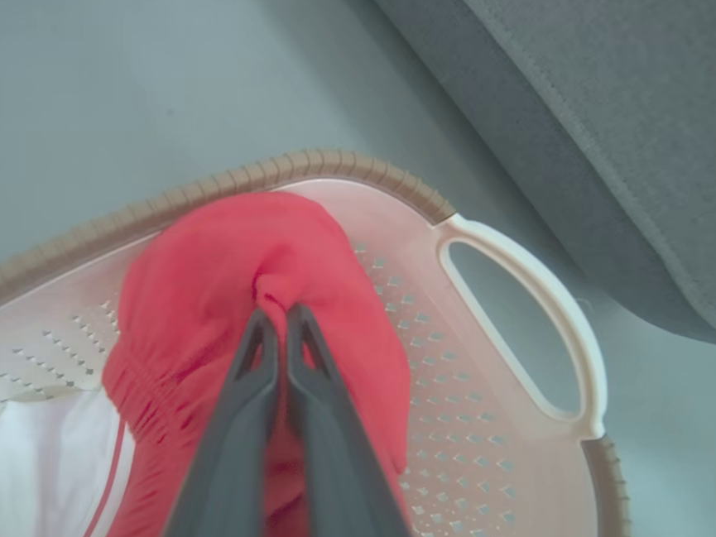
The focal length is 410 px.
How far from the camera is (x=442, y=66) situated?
1.063 feet

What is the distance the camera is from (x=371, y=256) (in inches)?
7.55

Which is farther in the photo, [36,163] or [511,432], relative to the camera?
[36,163]

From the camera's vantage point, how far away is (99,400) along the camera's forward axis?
0.718ft

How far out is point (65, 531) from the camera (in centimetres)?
19.1

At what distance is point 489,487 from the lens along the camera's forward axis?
0.203 m

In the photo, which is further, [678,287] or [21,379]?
[678,287]

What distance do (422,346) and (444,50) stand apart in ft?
0.761

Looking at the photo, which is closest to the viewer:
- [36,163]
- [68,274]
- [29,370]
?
[68,274]

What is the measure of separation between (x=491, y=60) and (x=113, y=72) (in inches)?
11.92

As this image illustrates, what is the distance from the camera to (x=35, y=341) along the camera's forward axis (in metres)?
0.165

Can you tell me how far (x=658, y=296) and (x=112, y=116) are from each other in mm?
435

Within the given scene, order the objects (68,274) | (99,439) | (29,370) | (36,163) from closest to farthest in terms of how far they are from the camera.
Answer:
1. (68,274)
2. (29,370)
3. (99,439)
4. (36,163)

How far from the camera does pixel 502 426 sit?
0.195 metres

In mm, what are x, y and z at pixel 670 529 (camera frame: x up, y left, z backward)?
(-235, -281, -380)

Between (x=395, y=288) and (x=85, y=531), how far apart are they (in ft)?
0.713

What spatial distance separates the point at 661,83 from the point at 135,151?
355 millimetres

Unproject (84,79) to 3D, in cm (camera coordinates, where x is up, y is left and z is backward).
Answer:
(16.1, 22.8, -30.8)

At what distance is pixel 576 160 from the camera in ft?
0.971

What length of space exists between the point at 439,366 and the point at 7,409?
0.237m

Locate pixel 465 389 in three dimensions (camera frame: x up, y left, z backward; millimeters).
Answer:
(-59, -52, -202)

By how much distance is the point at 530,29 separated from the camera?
0.902 feet

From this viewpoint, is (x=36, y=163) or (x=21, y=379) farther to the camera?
(x=36, y=163)
